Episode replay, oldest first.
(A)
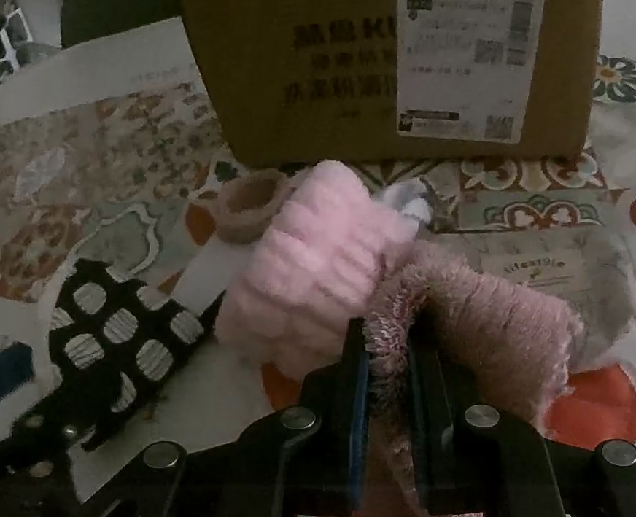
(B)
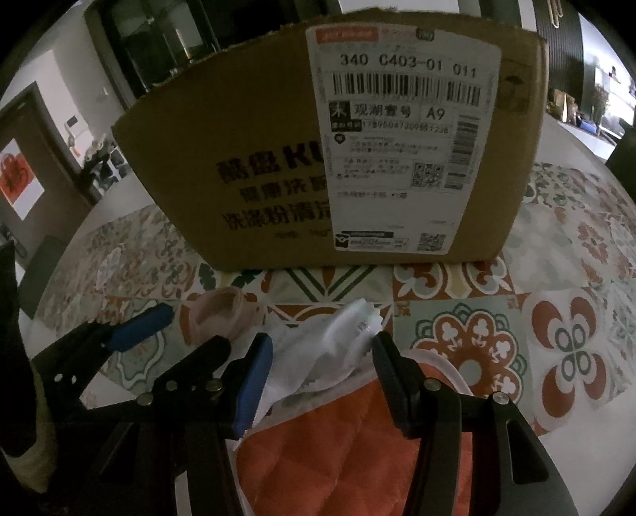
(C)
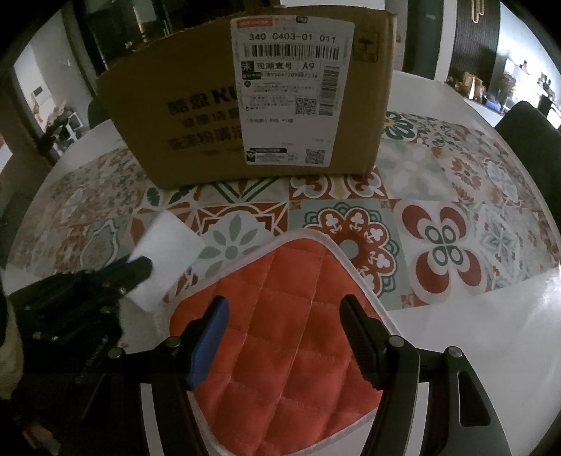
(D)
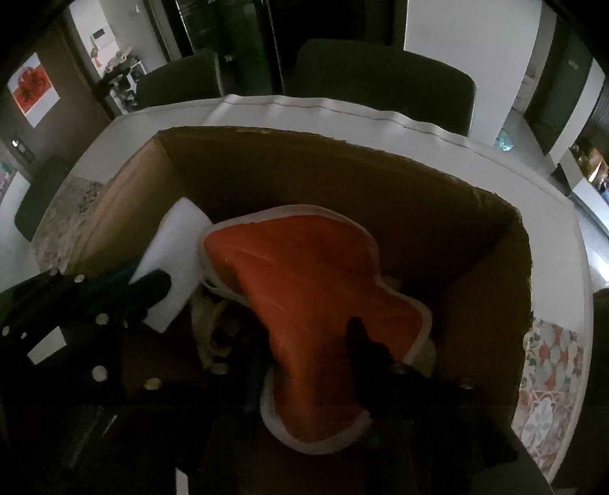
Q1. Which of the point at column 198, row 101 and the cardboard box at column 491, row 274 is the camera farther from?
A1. My answer is the point at column 198, row 101.

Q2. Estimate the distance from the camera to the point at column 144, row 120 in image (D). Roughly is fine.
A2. About 18 in from the camera.

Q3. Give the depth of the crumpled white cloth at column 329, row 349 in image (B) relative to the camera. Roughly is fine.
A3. The crumpled white cloth at column 329, row 349 in image (B) sits about 5 in away.

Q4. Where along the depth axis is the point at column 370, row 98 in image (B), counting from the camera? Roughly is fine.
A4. That's 3 in.

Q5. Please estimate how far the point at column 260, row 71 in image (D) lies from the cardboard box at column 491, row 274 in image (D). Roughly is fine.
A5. They're about 65 in apart.

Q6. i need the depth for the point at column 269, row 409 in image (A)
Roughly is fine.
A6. The point at column 269, row 409 in image (A) sits about 7 in away.

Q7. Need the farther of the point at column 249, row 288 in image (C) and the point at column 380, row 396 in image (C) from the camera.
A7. The point at column 249, row 288 in image (C) is deeper.

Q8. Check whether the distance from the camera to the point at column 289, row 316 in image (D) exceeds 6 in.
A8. no

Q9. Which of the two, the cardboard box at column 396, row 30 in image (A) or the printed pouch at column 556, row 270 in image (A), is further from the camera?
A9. The cardboard box, by depth.

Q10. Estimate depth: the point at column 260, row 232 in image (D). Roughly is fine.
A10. It's about 5 in away.

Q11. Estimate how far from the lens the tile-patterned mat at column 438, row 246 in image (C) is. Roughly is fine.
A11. 6 in or so.

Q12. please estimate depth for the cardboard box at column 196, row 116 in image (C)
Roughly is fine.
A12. Roughly 5 in.

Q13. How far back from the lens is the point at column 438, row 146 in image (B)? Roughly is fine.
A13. Roughly 3 in.

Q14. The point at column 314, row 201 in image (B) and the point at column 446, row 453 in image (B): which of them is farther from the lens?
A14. The more distant is the point at column 314, row 201 in image (B).

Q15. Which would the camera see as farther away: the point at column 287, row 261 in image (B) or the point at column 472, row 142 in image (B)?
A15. The point at column 287, row 261 in image (B) is the farther one.

